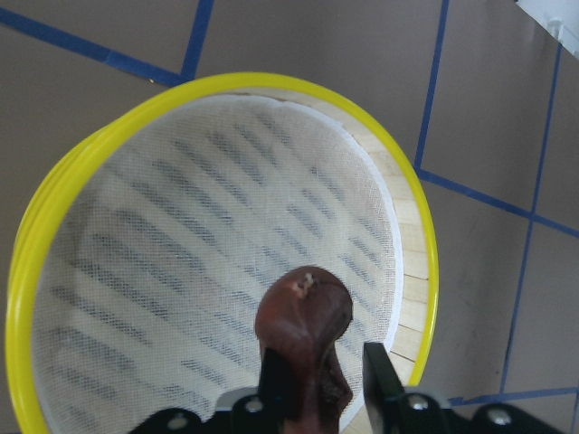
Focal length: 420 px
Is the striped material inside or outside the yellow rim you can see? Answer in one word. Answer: Inside
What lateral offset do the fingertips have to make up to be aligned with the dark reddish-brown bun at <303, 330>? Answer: Left 0.9 centimeters
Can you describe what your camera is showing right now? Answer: A dark reddish-brown object is at the gripper's jaws, above a round yellow-rimmed item with a pale, grey-striped inside, on a brownish-grey surface crossed by blue lines.
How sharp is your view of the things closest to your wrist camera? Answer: The things closest to the camera, including the gripper's jaws, look blurry.
